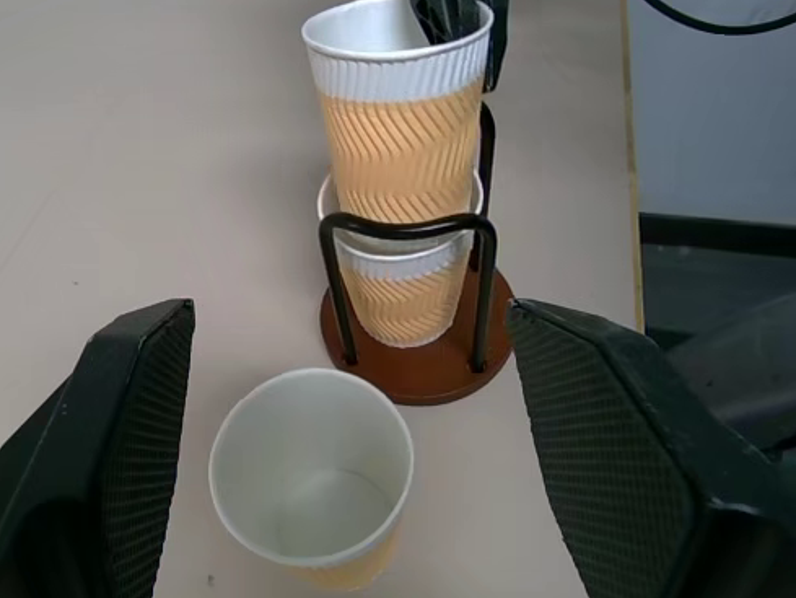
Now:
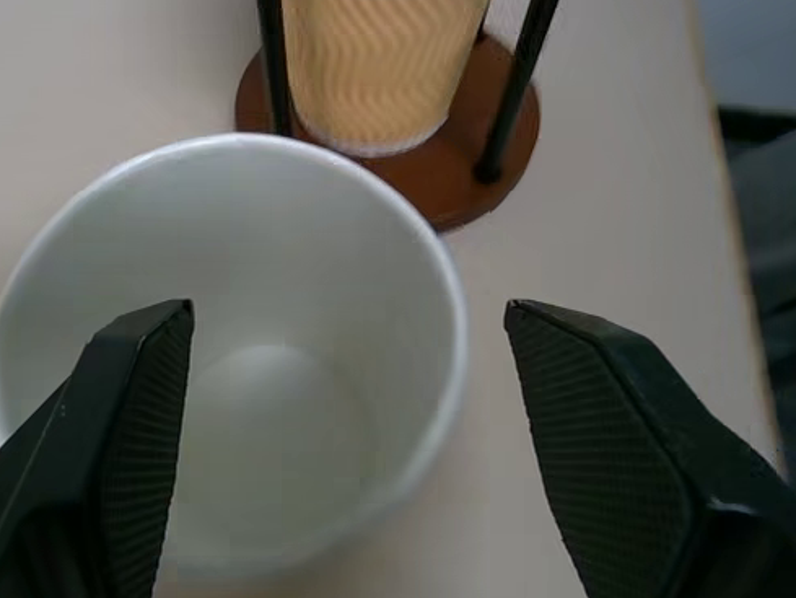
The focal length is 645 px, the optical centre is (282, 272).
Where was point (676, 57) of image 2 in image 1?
[622, 276]
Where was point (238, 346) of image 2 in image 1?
[316, 471]
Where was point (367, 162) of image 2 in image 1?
[401, 352]
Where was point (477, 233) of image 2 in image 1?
[472, 402]
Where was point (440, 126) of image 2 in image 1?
[449, 330]
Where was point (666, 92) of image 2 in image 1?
[612, 302]
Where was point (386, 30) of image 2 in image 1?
[402, 292]
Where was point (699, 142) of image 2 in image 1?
hidden
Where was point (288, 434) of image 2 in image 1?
[344, 528]
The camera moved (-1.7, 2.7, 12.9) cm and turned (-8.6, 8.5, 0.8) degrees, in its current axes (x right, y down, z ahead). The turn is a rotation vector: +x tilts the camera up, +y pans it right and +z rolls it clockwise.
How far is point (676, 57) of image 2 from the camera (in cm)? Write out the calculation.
In image 1: (622, 276)
Lens distortion: small
Corrected for the turn = (622, 276) rotated by (8.6, -8.5, -0.8) degrees = (510, 177)
Shift in x = 510 - 676 = -166 px
Pixels from centre = 510 - 282 = 228 px
Depth = (focal length * move right - pixels from centre * move ahead) / shift = (645 * (-1.7) - 228 * 12.9) / (-166) = (-1096.5 - 2941.2) / (-166) = -4037.7 / (-166) = 24.3 cm
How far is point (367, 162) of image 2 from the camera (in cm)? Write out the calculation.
In image 1: (401, 352)
Lens distortion: small
Corrected for the turn = (401, 352) rotated by (8.6, -8.5, -0.8) degrees = (304, 253)
Shift in y = 253 - 162 = 91 px
Pixels from centre = 253 - 272 = -19 px
Depth = (focal length * move down - pixels from centre * move ahead) / shift = (645 * 2.7 - (-19) * 12.9) / 91 = (1741.5 - (-245.1)) / 91 = 1986.6 / 91 = 21.8 cm
